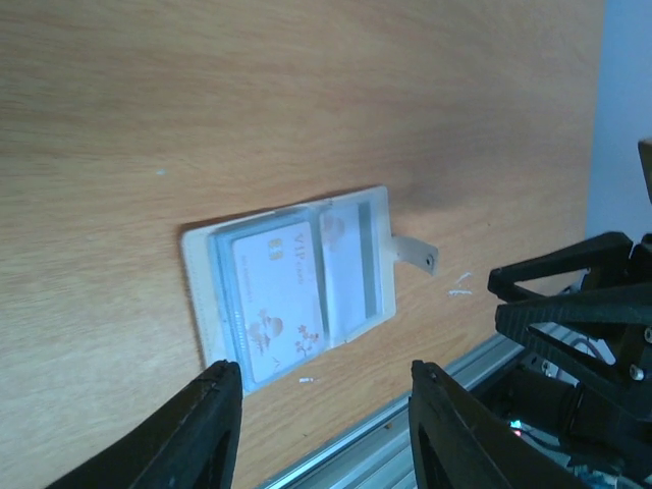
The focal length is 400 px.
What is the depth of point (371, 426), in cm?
32.8
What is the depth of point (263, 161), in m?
0.227
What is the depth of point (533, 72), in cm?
43.9
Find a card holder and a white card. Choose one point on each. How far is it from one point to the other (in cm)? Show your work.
Card holder: at (288, 282), depth ≈ 23.7 cm
White card: at (275, 260), depth ≈ 22.8 cm
Offset in the image plane ≈ 1.5 cm
Depth offset = 23.7 - 22.8 = 0.9 cm
Total distance = sqrt(offset in the image plane^2 + depth offset^2) = sqrt(1.5^2 + 0.9^2) = 1.7 cm
